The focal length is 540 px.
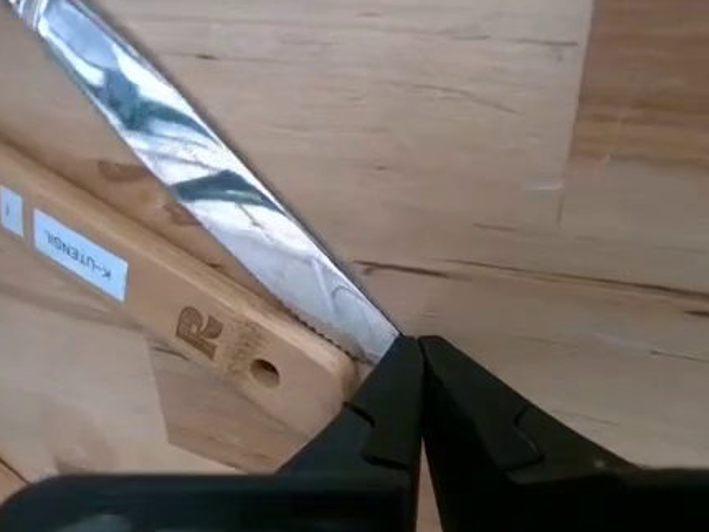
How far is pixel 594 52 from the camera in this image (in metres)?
0.07

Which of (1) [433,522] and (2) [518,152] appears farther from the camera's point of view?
(1) [433,522]

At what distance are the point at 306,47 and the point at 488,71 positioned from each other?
28mm

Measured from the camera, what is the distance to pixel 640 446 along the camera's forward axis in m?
0.09

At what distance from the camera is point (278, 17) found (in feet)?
0.27

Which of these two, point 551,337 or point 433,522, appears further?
point 433,522

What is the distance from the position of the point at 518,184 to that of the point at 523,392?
0.121 feet

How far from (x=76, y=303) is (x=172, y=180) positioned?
0.171 ft

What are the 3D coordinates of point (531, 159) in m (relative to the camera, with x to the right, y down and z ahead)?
(0.026, -0.015, 0.076)

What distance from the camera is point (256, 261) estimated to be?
0.10m

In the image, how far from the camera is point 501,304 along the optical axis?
0.09 metres

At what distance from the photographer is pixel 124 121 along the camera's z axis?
0.10 meters

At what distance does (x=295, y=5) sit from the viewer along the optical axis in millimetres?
81

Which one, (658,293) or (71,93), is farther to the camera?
(71,93)

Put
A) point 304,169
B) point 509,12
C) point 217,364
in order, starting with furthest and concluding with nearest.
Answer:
point 217,364 → point 304,169 → point 509,12

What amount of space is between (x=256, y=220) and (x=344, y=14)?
40 millimetres

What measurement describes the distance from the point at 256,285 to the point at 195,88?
3.9 centimetres

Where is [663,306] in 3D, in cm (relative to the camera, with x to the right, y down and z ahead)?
(4.5, 0.6, 7.6)

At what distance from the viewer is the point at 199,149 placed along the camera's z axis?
0.10 m

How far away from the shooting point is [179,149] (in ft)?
0.33

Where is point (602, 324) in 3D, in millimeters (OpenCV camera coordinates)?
(38, 9, 80)

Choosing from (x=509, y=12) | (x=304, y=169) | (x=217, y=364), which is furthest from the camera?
(x=217, y=364)

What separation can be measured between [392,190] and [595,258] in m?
0.03
